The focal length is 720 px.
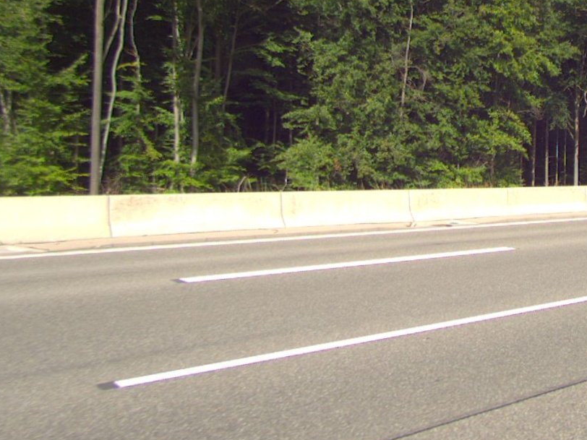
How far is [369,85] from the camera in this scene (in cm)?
4459

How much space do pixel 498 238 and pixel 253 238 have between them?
478cm

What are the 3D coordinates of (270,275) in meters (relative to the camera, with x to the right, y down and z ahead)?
(-0.26, 0.70, 9.70)

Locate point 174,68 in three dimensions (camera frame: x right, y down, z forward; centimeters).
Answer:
(-757, -960, 4899)

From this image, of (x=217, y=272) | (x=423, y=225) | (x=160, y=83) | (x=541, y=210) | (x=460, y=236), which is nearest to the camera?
(x=217, y=272)

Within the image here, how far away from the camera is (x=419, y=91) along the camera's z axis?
4665 cm

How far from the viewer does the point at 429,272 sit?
31.8ft

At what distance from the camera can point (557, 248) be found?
12012 millimetres

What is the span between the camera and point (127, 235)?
546 inches

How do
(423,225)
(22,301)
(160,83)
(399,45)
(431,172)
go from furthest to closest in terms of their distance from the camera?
(160,83) → (431,172) → (399,45) → (423,225) → (22,301)

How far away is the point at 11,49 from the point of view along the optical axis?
139 feet

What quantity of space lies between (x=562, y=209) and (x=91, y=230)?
42.5 feet

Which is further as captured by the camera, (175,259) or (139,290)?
(175,259)

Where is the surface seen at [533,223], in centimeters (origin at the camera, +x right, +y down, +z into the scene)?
(587, 12, 1694)

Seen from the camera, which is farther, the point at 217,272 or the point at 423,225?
the point at 423,225

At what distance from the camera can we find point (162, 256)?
11.9 meters

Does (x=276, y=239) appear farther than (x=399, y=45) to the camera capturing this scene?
No

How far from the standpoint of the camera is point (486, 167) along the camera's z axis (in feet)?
165

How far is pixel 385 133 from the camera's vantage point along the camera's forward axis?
4546 cm

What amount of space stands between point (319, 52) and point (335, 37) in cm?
677

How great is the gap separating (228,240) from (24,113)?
98.8 feet

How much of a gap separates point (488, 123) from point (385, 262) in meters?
39.1

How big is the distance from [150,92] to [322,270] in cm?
4939
